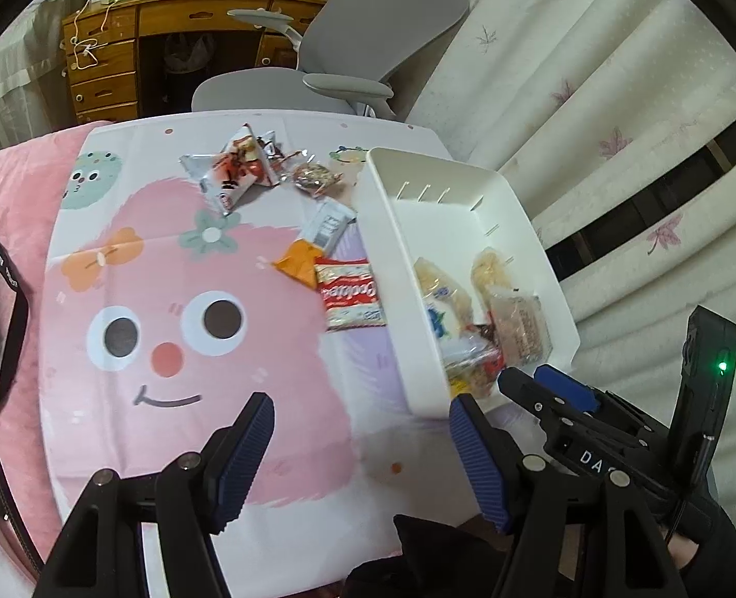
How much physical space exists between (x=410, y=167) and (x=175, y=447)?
42.6 cm

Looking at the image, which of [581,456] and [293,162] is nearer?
[581,456]

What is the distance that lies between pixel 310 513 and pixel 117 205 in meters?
0.417

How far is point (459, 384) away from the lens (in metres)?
0.333

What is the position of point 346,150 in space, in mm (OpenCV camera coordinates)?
(-33, -238, 471)

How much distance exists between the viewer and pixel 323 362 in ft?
1.038

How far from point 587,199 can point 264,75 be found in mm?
985

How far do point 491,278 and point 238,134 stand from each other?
38.4 cm

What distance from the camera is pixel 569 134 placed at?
35.4cm

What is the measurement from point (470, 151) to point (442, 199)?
21.6 cm

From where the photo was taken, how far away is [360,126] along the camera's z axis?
1.696 ft

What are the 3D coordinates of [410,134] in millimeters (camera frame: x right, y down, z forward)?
(84, -324, 564)

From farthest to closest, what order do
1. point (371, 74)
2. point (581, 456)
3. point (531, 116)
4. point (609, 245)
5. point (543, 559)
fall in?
point (371, 74), point (609, 245), point (531, 116), point (581, 456), point (543, 559)

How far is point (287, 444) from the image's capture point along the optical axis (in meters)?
0.270

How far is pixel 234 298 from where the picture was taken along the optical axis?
0.309 metres

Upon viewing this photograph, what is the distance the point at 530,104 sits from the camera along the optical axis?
411 mm

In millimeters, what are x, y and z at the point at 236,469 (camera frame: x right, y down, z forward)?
(-38, 50, 78)

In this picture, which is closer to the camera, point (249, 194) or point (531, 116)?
point (249, 194)

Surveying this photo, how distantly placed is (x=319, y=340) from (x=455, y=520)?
0.260 m

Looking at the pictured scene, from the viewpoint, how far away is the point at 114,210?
0.291m

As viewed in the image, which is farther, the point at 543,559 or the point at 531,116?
the point at 531,116

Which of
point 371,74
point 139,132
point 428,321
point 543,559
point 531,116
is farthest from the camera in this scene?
point 371,74

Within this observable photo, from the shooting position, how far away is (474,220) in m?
0.506
